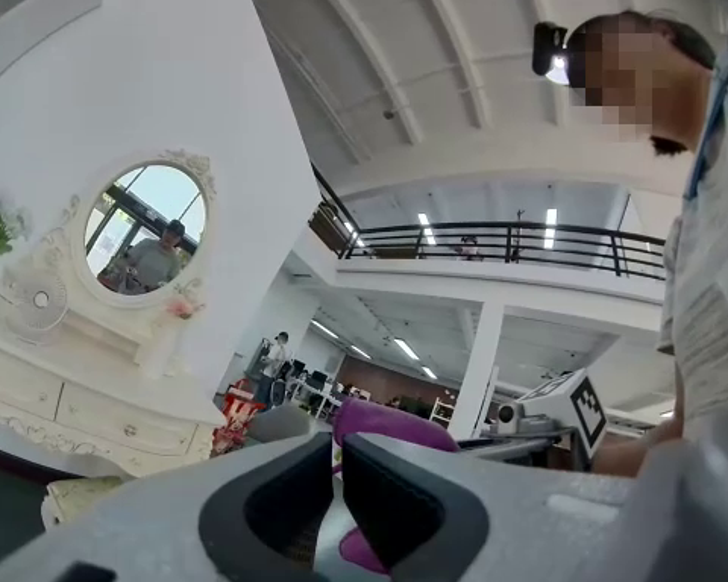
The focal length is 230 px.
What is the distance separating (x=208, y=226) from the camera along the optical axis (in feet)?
2.853

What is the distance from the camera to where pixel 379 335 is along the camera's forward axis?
15.659ft

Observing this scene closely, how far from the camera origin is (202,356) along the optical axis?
871mm

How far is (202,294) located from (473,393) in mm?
2240

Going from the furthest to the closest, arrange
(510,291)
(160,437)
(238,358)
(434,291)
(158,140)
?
(238,358) > (434,291) > (510,291) > (158,140) > (160,437)

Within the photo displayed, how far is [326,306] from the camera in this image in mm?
4712

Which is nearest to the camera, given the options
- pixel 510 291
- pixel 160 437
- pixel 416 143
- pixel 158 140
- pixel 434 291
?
pixel 160 437

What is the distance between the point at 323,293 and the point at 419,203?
2.736m

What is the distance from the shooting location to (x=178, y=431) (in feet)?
1.498

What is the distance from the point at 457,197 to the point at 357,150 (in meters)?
2.355

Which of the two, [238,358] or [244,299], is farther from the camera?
[238,358]

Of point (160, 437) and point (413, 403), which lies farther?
point (413, 403)

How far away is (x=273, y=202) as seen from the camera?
1.149 m

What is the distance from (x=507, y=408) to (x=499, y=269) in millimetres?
2578

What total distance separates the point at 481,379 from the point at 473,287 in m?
1.013

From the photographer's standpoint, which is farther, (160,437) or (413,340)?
(413,340)

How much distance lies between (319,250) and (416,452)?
11.018 ft

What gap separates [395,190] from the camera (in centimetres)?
446.6

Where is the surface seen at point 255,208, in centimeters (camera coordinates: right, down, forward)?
(-52.9, -42.7, 105.8)

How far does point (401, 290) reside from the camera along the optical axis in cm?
294.1

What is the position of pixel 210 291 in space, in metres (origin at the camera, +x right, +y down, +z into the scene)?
(-0.685, -0.013, 0.899)

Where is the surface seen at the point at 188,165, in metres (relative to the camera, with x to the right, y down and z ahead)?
(-0.705, -0.552, 0.756)

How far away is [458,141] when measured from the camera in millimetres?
3998
